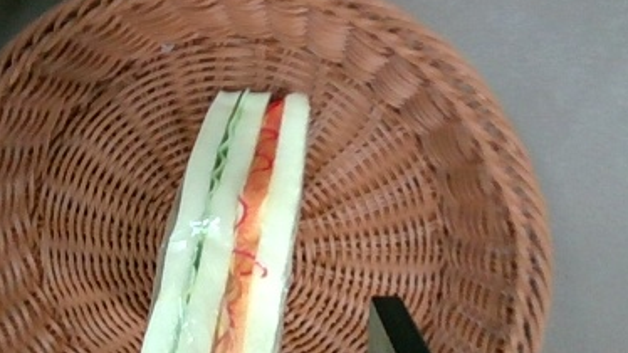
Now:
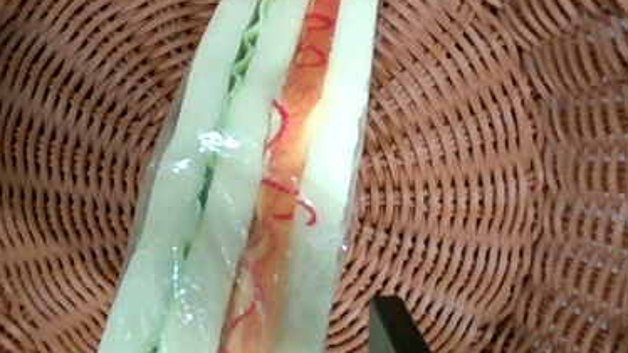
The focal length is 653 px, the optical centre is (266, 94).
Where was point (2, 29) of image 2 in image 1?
[54, 142]
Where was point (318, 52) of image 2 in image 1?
[267, 159]
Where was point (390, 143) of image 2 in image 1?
[329, 208]
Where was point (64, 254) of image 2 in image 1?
[107, 298]
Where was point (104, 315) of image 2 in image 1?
[140, 342]
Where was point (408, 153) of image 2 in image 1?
[342, 214]
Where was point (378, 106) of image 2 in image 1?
[319, 183]
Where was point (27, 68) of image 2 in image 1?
[73, 168]
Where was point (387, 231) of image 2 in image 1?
[332, 268]
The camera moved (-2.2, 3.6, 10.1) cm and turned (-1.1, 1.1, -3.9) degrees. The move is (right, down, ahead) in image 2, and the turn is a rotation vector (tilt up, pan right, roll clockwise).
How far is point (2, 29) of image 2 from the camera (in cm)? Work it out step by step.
Same point in image 1: (54, 142)
Lens distortion: small
With the camera's turn undone = (54, 142) rotated by (1.1, -1.1, 3.9) degrees = (38, 115)
Disparity in y = 115 − 29 = 86 px
Pixels from centre = 115 − 94 = 21 px
Depth = (focal length × move down − pixels from centre × move ahead) / disparity = (653 × 3.6 − 21 × 10.1) / 86 = (2350.8 − 212.1) / 86 = 2138.7 / 86 = 24.9 cm
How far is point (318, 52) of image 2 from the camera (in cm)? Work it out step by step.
Same point in image 1: (267, 159)
Lens distortion: small
With the camera's turn undone = (267, 159) rotated by (1.1, -1.1, 3.9) degrees = (250, 146)
Disparity in y = 146 − 52 = 94 px
Pixels from centre = 146 − 94 = 52 px
Depth = (focal length × move down − pixels from centre × move ahead) / disparity = (653 × 3.6 − 52 × 10.1) / 94 = (2350.8 − 525.2) / 94 = 1825.6 / 94 = 19.4 cm
